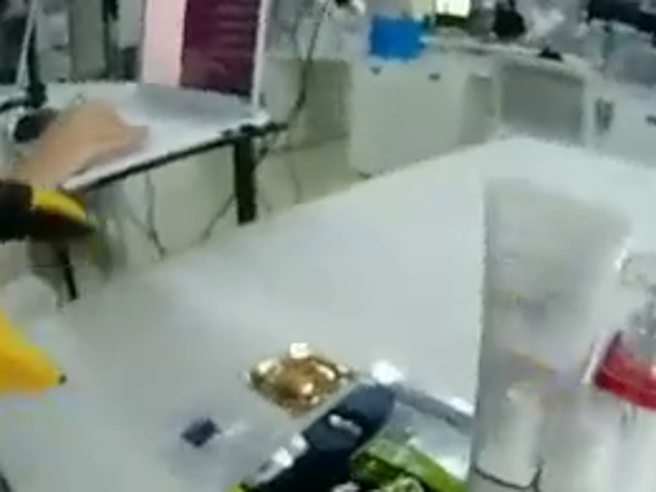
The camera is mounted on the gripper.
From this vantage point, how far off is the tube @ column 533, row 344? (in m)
0.200 meters
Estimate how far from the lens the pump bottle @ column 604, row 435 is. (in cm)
16.1 centimeters
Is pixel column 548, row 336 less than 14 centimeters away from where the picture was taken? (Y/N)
N
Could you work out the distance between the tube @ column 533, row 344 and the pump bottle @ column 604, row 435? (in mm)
49 millimeters
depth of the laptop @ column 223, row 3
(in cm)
62.5 centimeters
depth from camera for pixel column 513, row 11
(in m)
4.575 meters
